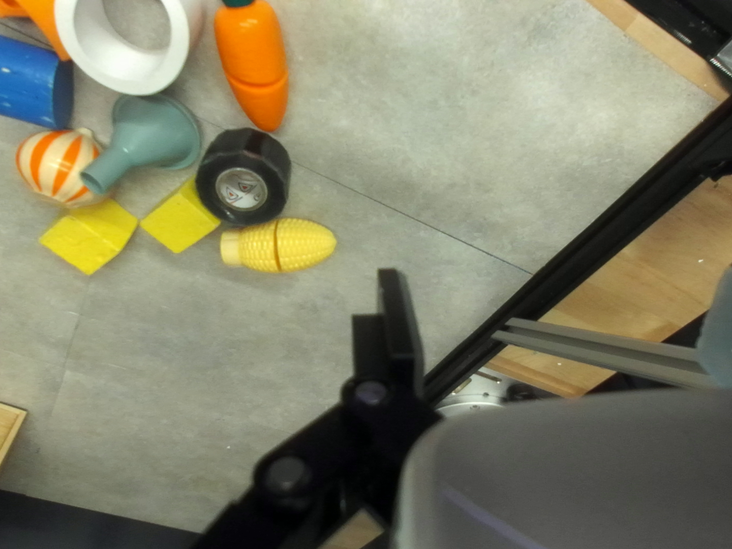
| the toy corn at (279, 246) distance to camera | 0.362 m |
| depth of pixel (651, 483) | 0.069 m |
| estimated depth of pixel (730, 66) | 0.301 m |
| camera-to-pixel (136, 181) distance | 0.363 m |
